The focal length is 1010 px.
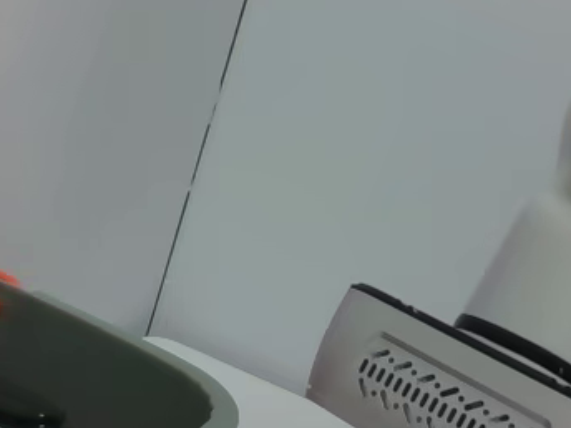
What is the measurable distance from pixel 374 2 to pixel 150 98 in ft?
0.694

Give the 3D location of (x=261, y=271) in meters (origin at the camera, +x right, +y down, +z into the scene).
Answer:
(-0.022, 0.053, 0.936)

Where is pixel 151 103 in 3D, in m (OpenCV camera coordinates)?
(-0.109, -0.090, 0.818)

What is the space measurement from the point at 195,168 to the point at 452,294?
0.852ft

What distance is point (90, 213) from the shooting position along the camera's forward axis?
0.787 meters

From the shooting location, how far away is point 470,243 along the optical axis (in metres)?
0.873

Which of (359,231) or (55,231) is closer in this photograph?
(55,231)

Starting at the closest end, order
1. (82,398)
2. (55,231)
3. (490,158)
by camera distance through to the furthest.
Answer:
(82,398) < (55,231) < (490,158)

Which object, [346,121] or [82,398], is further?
[346,121]

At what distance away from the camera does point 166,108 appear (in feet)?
2.779

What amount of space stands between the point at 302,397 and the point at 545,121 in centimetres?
32.2

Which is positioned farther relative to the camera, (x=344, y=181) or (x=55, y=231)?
(x=344, y=181)

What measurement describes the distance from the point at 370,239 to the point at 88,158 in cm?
27.5

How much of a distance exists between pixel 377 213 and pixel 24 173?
13.34 inches

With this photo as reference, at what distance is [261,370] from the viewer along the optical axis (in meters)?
0.951

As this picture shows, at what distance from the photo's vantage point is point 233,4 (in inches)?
35.26

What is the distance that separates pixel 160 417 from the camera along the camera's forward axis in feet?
1.267

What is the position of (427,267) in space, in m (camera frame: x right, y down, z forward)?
(0.122, 0.047, 0.888)

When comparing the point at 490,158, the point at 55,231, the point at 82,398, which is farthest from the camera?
the point at 490,158

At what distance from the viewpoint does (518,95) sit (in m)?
0.844

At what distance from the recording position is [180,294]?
965mm

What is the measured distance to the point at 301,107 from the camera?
0.901 meters
